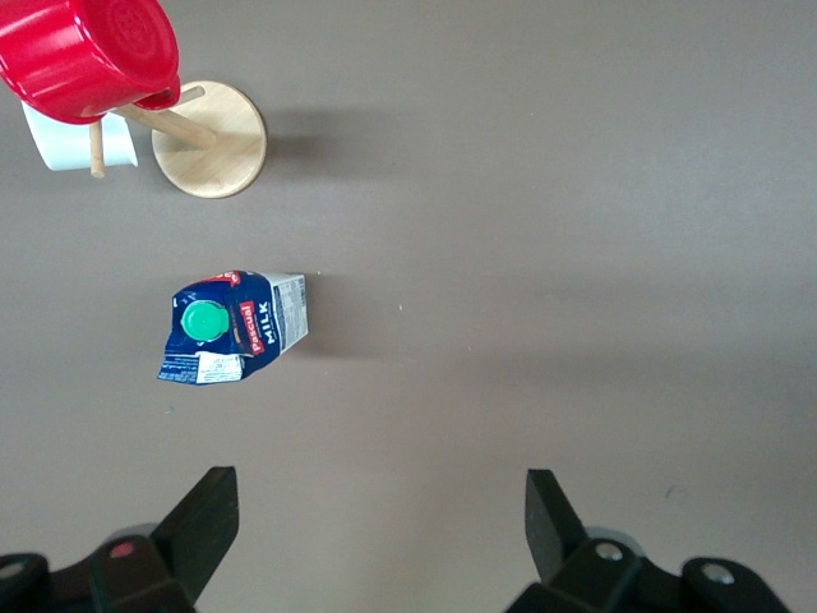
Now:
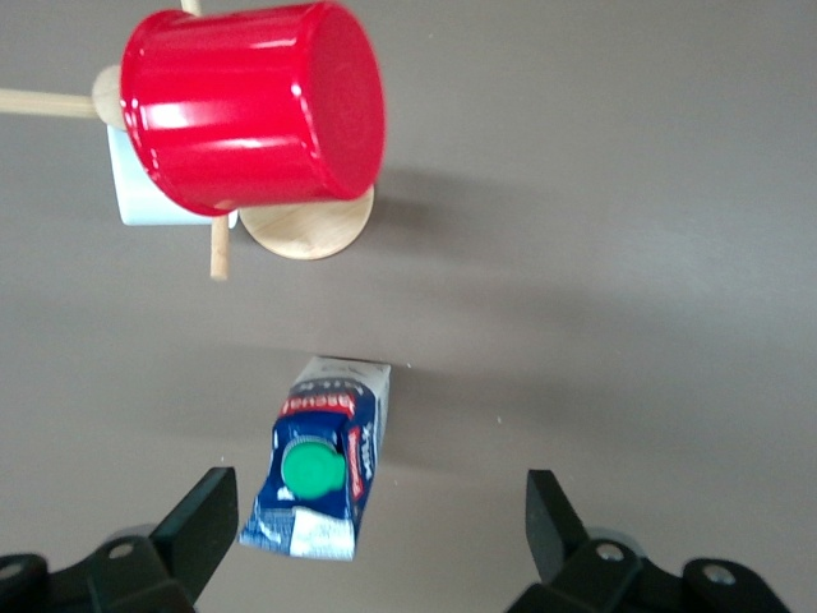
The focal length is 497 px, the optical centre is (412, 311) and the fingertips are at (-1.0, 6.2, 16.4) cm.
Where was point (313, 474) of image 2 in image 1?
[206, 324]
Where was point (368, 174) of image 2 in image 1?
[163, 78]
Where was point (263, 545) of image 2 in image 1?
[176, 377]
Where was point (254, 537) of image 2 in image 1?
[170, 372]
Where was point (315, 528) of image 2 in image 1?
[213, 363]
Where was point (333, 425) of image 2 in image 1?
[220, 290]
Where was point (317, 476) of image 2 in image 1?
[209, 326]
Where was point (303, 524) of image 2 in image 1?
[204, 361]
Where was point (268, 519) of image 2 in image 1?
[178, 359]
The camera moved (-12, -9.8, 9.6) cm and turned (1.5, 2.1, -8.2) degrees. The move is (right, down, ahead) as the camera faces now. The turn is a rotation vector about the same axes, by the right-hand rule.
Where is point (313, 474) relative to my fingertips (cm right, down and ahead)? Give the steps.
Match in image 1: (206, 324)
Lens distortion: small
Without the rotation = (206, 324) rotated by (-1.5, -2.1, 8.2) degrees = (184, 306)
Parallax in y = 306 - 474 = -168 px
Pixels from centre = 306 - 311 = -5 px
Depth = (focal length × move down - pixels from centre × move ahead) / parallax = (497 × (-9.8) - (-5) × 9.6) / (-168) = (-4870.6 - (-48)) / (-168) = -4822.6 / (-168) = 28.7 cm
Right of the camera = (x - centre x) × depth / focal length = (313 - 412) × 28.7 / 497 = -5.7 cm
Down from the camera = (y - centre y) × depth / focal length = (474 - 311) × 28.7 / 497 = 9.4 cm
Offset = (right, down, depth) - fingertips = (-5.7, 9.4, 28.7) - (-1.0, 6.2, 16.4) = (-4.7, 3.2, 12.3) cm
Between the fingers? no
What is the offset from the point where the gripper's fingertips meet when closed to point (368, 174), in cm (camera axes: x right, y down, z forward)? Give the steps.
Match in image 1: (163, 78)
Lens distortion: small
Without the rotation = (163, 78) rotated by (-1.5, -2.1, 8.2) degrees = (179, 55)
Parallax in x = 179 - 368 = -189 px
Pixels from centre = 179 - 412 = -233 px
Depth = (focal length × move right - pixels from centre × move ahead) / parallax = (497 × (-12) - (-233) × 9.6) / (-189) = (-5964 - (-2236.8)) / (-189) = -3727.2 / (-189) = 19.7 cm
Right of the camera = (x - centre x) × depth / focal length = (368 - 412) × 19.7 / 497 = -1.7 cm
Down from the camera = (y - centre y) × depth / focal length = (174 - 311) × 19.7 / 497 = -5.4 cm
Offset = (right, down, depth) - fingertips = (-1.7, -5.4, 19.7) - (-1.0, 6.2, 16.4) = (-0.7, -11.6, 3.3) cm
Between the fingers? no
